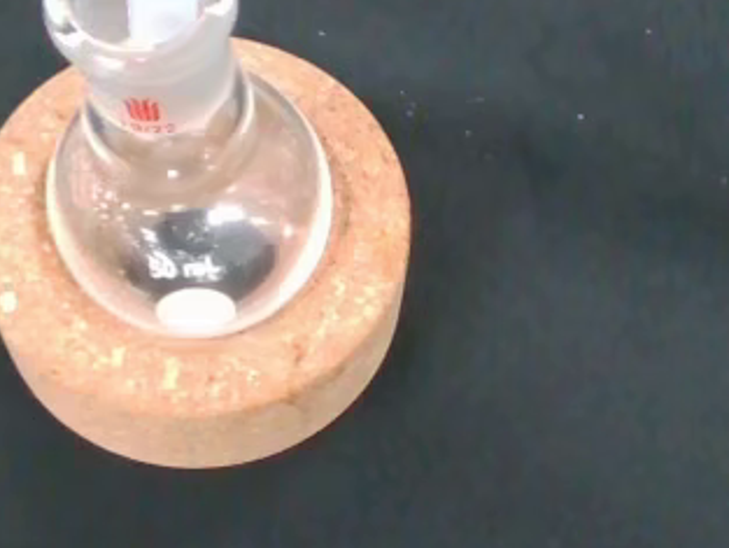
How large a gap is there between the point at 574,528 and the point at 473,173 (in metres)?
0.079

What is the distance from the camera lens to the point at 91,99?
0.714ft

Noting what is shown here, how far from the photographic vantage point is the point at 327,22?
0.317 m

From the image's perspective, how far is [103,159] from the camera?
232 millimetres

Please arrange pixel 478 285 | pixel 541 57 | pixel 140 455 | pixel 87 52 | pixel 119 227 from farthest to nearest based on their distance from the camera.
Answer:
pixel 541 57 > pixel 478 285 > pixel 140 455 > pixel 119 227 > pixel 87 52

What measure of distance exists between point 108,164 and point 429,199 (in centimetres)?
8.6

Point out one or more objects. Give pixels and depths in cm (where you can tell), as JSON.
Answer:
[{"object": "ring", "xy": [280, 369]}, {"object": "flask", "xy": [187, 206], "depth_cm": 23.8}]

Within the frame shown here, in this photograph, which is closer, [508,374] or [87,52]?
[87,52]

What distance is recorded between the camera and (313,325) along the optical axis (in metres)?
0.253

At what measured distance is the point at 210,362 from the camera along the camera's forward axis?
9.79 inches

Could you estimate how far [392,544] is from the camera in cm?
26.4

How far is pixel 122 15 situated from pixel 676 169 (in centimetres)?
13.9

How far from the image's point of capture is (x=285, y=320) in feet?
0.828

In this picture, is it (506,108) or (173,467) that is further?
(506,108)

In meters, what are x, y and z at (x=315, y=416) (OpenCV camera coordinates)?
(-0.009, 0.027, 0.266)

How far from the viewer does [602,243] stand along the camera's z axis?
0.296 meters

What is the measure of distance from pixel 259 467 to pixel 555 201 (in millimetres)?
85

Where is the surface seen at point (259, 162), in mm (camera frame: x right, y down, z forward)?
(-18, -19, 244)
